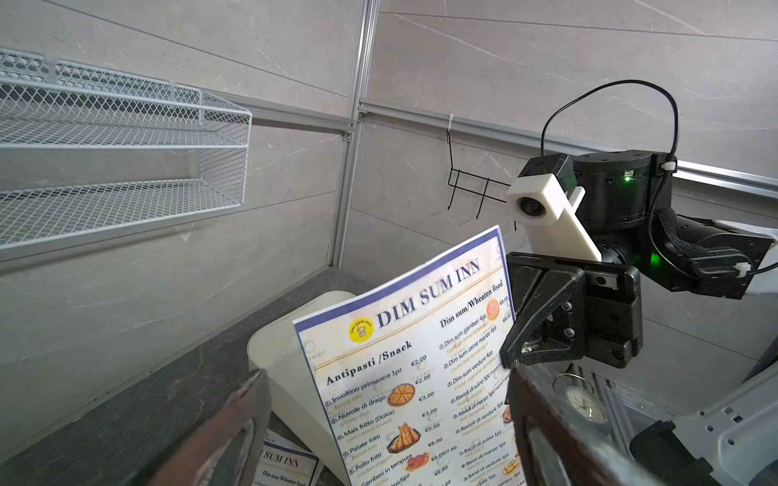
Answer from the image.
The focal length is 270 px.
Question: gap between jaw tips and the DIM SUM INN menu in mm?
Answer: 68mm

